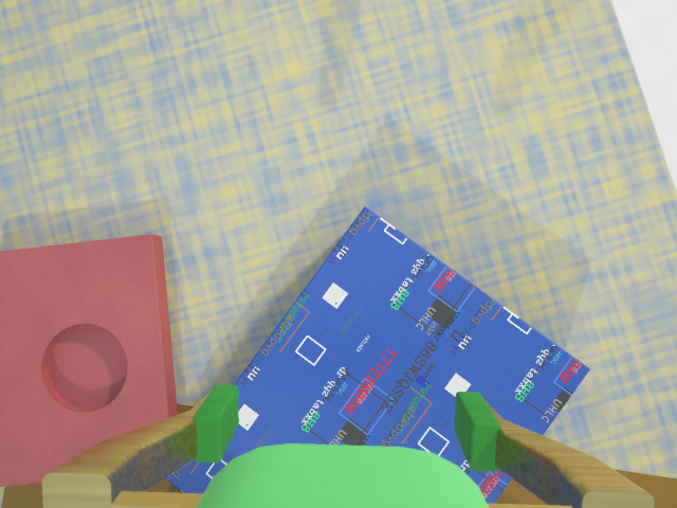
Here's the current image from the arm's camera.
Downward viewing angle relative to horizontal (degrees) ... 86
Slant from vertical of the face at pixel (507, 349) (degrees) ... 90
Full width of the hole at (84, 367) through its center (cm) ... 4
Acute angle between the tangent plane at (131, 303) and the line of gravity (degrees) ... 90
